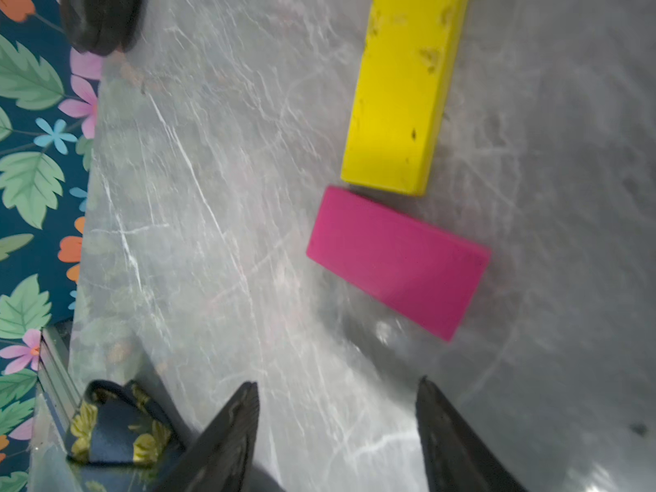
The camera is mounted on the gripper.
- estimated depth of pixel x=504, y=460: 91 mm
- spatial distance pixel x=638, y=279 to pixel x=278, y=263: 124 mm
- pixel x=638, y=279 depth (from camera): 73 mm
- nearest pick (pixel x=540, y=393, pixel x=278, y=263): pixel x=540, y=393
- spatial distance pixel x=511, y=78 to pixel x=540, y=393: 91 mm
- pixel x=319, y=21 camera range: 119 mm
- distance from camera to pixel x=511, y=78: 85 mm
